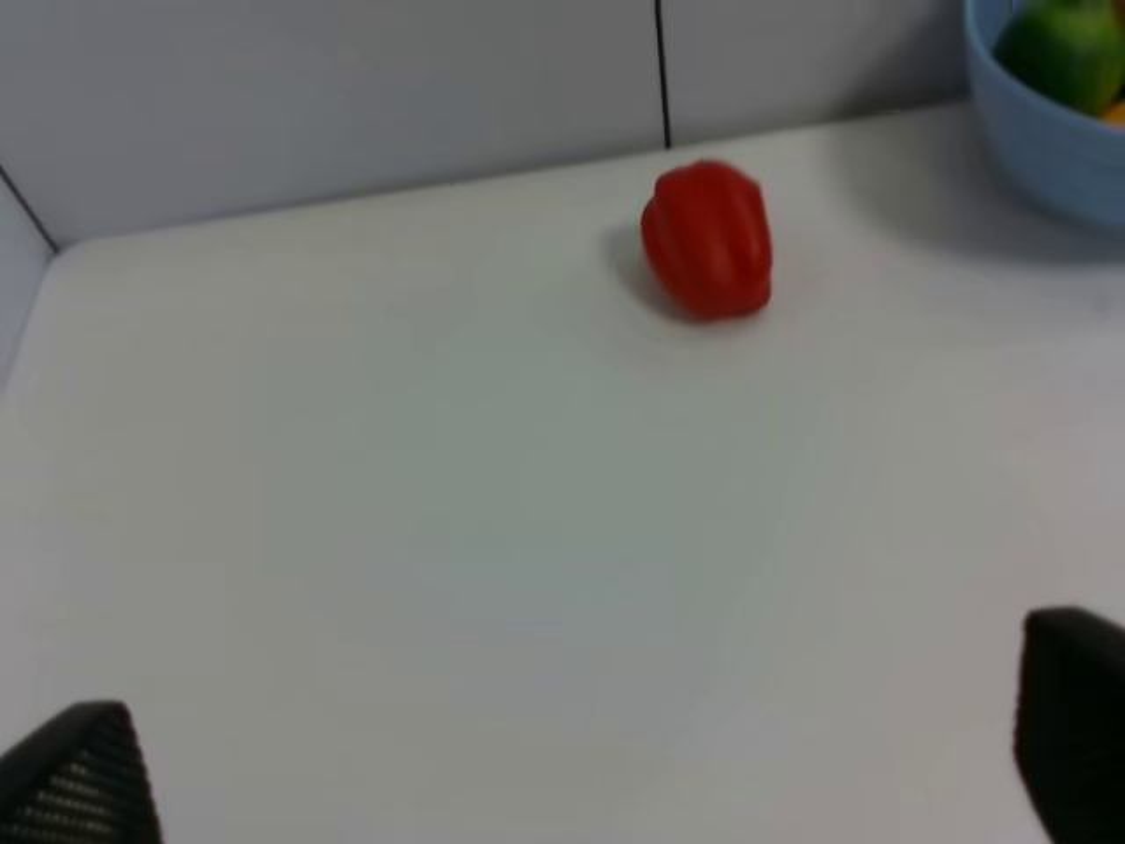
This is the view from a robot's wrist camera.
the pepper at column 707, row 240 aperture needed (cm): 6
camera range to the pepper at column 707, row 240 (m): 0.54
